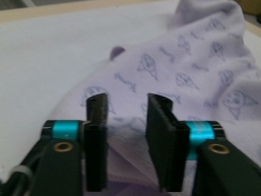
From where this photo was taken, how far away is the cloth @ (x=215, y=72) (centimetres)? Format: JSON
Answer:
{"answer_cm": 26.5}
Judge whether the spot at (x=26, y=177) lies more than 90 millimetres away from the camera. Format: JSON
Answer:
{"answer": false}
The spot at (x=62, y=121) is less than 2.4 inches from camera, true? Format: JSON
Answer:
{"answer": false}
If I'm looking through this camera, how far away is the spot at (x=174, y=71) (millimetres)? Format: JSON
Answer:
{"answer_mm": 244}
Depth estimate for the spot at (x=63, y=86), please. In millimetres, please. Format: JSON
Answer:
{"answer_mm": 219}
